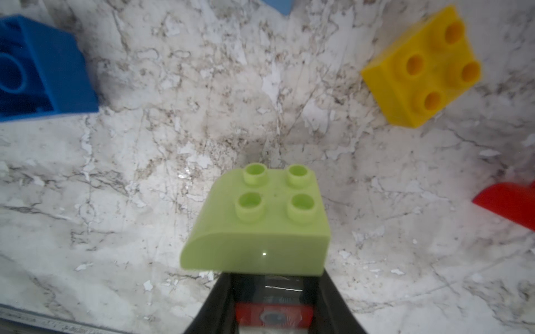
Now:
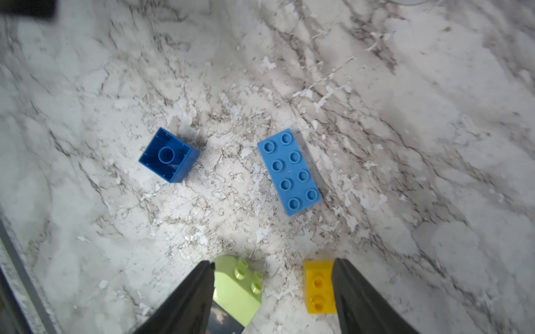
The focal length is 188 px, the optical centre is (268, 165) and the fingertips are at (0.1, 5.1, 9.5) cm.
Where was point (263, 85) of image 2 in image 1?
out of view
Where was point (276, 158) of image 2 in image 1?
out of view
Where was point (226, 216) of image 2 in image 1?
[205, 104]
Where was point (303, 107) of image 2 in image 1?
out of view
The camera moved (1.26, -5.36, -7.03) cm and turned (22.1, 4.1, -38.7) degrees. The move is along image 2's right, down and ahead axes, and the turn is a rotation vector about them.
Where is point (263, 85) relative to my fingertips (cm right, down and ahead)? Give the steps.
Match in image 1: out of view, so can't triangulate
Depth by eye ≈ 18.4 cm
Right of the camera ≈ -0.5 cm
Down from the camera ≈ -7.4 cm
Offset = (right, down, depth) − fingertips = (-0.5, -7.4, 18.4) − (0.1, 5.1, 9.5) = (-0.6, -12.5, 8.9) cm
Between the fingers? no
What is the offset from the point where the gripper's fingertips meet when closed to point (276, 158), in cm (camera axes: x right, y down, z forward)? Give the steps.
Match in image 1: out of view, so can't triangulate
Depth by eye ≈ 15.9 cm
Right of the camera = (x − centre x) × depth ÷ focal length = (276 − 268) × 15.9 ÷ 188 = 0.7 cm
Down from the camera = (y − centre y) × depth ÷ focal length = (158 − 165) × 15.9 ÷ 188 = -0.6 cm
Offset = (right, down, depth) − fingertips = (0.7, -0.6, 15.9) − (0.1, 5.1, 9.5) = (0.6, -5.7, 6.4) cm
Between the fingers? no
